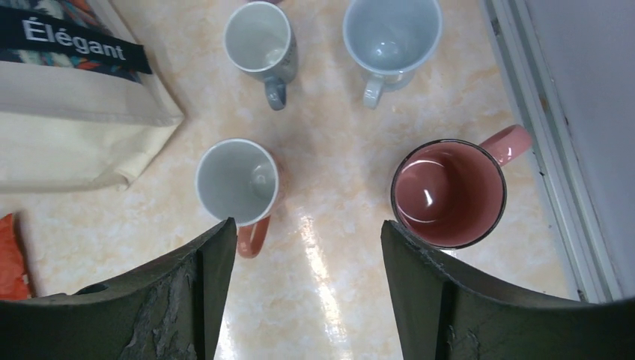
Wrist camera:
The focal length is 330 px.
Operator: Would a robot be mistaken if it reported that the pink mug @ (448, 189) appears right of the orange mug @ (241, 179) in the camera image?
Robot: No
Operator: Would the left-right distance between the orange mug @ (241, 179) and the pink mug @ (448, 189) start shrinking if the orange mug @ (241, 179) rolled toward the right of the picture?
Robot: Yes
